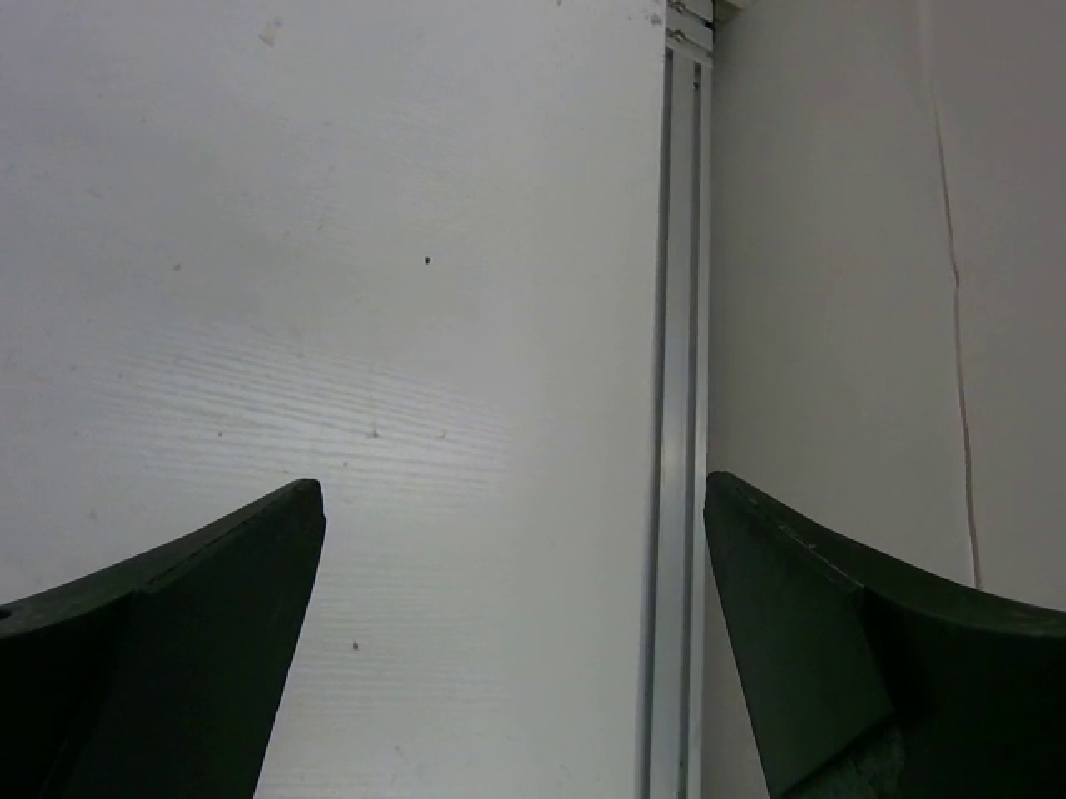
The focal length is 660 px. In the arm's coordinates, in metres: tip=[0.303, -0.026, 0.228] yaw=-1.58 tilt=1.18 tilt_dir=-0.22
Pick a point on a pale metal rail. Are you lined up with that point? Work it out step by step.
Pale metal rail: at (673, 415)
Where the gripper would land if lowered vertically: (333, 538)
Gap right in the picture ≈ 0.227 m
Gap up in the picture ≈ 0.089 m
Picture right, in the arm's axes = (cos(yaw), sin(yaw)) = (cos(-1.58), sin(-1.58)) = (-0.009, -1.000)
Picture up, in the arm's axes = (-sin(yaw), cos(yaw)) = (1.000, -0.009)
Move = gap right × picture right + gap up × picture up = 0.227 × (-0.009, -1.000) + 0.089 × (1.000, -0.009) = (0.087, -0.228) m
New position = tip + move = (0.303, -0.026) + (0.087, -0.228) = (0.390, -0.254) m
Distance to move = √(0.087² + (-0.228)²) = 0.244 m
Lined up (within 0.02 m)? 0.244 ≥ 0.02, so no
